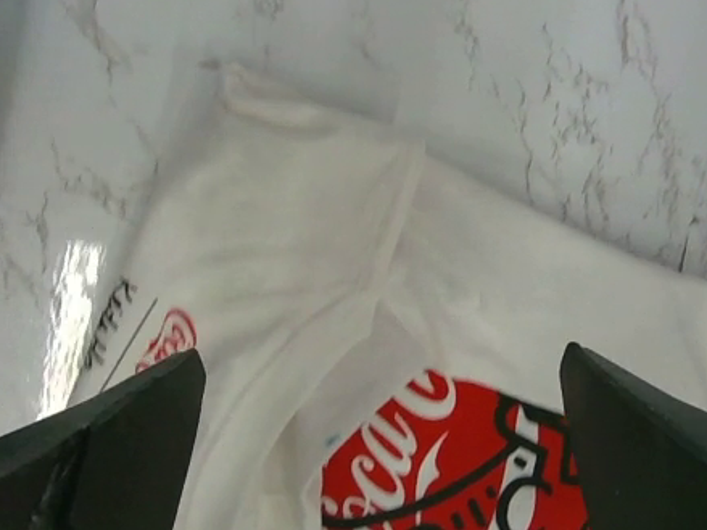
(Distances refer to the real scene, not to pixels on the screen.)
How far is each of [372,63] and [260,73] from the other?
0.057 meters

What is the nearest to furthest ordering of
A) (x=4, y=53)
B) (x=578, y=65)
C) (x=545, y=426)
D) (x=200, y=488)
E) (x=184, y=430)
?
(x=184, y=430), (x=4, y=53), (x=200, y=488), (x=578, y=65), (x=545, y=426)

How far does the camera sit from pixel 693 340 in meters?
0.389

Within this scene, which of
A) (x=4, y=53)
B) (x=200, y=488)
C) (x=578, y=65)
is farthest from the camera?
(x=578, y=65)

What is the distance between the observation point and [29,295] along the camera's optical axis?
0.300 metres

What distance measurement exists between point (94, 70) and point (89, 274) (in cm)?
9.4

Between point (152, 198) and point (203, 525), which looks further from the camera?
point (203, 525)

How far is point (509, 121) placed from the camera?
34.3cm

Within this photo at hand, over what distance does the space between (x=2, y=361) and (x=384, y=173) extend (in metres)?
0.205

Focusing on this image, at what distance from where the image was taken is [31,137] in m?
0.292

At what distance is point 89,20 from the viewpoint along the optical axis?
0.956ft

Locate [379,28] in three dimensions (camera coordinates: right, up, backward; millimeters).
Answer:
(13, 120, -321)

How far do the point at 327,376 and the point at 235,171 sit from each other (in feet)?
0.378

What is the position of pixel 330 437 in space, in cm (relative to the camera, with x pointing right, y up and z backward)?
(-1.1, -8.8, -32.2)

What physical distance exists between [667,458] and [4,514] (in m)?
0.087

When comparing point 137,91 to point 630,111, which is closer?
point 137,91

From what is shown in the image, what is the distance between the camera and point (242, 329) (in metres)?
0.323

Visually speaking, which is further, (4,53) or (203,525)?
(203,525)

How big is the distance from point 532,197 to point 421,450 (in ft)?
0.514

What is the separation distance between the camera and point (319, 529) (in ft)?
1.130

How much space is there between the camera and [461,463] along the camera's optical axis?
36.1cm

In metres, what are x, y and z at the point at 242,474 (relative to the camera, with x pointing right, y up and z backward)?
(-0.058, -0.110, -0.331)

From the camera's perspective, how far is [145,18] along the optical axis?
296 millimetres
